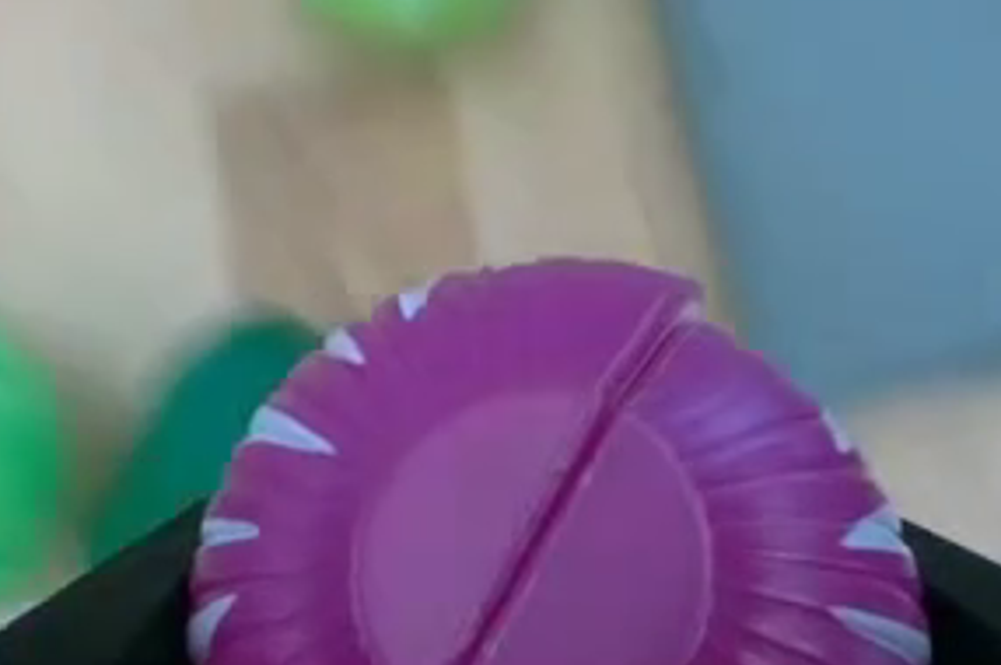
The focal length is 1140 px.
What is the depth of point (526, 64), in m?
0.222
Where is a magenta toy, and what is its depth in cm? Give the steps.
Pixel: (558, 631)
Edge pixels: (194, 614), (922, 614)
Span in pixels = 922 - 194 = 728 px
Physical span ≈ 4.9 cm
Depth = focal length · physical span / span in pixels = 1140 · 4.9 / 728 = 7.7 cm
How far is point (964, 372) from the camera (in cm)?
19.5
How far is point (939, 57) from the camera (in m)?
0.207
